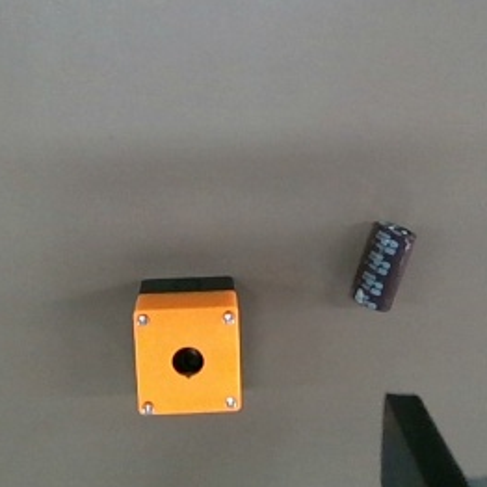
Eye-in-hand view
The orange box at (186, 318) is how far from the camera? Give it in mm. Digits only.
489
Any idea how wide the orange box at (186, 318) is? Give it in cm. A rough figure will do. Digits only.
7
